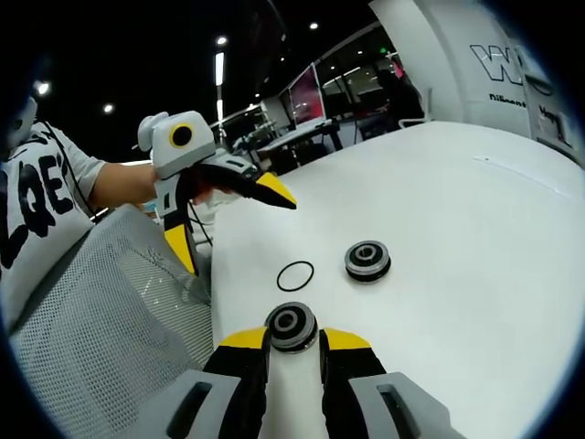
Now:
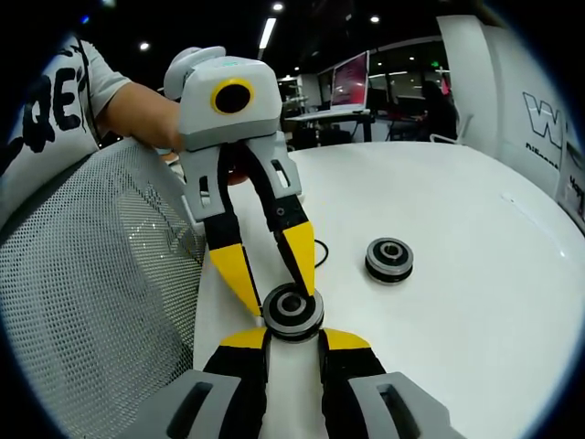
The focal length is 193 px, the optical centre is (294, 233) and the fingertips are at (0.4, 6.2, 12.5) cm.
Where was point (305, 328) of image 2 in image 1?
[300, 339]
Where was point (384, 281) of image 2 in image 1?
[365, 281]
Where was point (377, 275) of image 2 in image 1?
[358, 278]
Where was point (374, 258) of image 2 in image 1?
[351, 264]
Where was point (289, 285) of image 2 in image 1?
[283, 306]
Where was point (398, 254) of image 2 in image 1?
[373, 254]
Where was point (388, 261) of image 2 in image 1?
[365, 262]
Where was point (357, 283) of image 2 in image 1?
[342, 288]
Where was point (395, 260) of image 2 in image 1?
[371, 259]
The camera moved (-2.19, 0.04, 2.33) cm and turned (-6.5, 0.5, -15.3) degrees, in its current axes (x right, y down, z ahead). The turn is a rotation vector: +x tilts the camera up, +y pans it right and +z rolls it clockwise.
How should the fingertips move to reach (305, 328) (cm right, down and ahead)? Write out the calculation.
Match in image 1: (300, 339)
Lens distortion: too large to triangulate
Depth ≈ 10.8 cm
Right of the camera ≈ 0.7 cm
Down from the camera ≈ 5.8 cm
Offset = (right, down, depth) - fingertips = (0.7, 5.8, 10.8) - (0.4, 6.2, 12.5) = (0.3, -0.4, -1.7) cm
Would the fingertips close on that exact spot? yes
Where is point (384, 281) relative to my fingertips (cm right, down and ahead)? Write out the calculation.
Match in image 1: (365, 281)
Lens distortion: too large to triangulate
Depth ≈ 13.9 cm
Right of the camera ≈ 7.2 cm
Down from the camera ≈ 3.8 cm
Offset = (right, down, depth) - fingertips = (7.2, 3.8, 13.9) - (0.4, 6.2, 12.5) = (6.8, -2.4, 1.4) cm
Would the fingertips close on that exact spot? no
